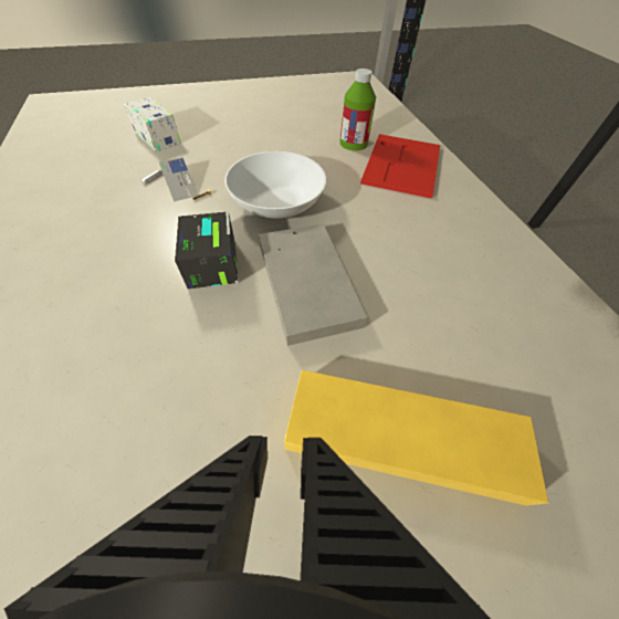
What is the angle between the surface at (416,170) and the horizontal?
Roughly 0 degrees
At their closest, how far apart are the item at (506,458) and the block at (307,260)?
Roughly 5.1 centimetres
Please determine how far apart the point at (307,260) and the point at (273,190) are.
Roughly 21.0 centimetres
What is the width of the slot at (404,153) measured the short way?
Roughly 1.9 centimetres
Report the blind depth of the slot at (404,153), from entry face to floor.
Roughly 0.4 centimetres
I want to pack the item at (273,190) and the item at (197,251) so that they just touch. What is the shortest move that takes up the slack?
Roughly 3.7 centimetres
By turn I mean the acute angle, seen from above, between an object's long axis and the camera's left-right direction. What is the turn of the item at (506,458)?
Roughly 12 degrees
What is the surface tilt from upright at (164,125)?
Roughly 0 degrees
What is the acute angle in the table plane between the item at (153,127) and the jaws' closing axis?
Roughly 47 degrees
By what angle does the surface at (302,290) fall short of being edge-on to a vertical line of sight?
Roughly 90 degrees
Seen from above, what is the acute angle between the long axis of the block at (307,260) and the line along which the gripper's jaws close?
Roughly 72 degrees
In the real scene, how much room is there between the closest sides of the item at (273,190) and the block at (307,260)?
Roughly 2.7 centimetres
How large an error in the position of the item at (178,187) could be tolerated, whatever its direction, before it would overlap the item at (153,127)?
Roughly 10.1 centimetres
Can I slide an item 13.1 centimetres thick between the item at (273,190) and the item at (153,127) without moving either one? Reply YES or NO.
YES
